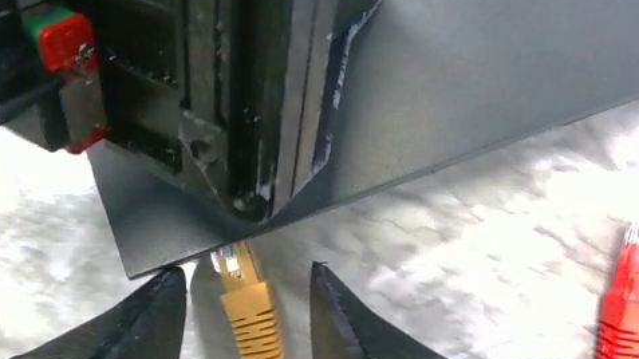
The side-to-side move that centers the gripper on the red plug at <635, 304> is 10 cm right.
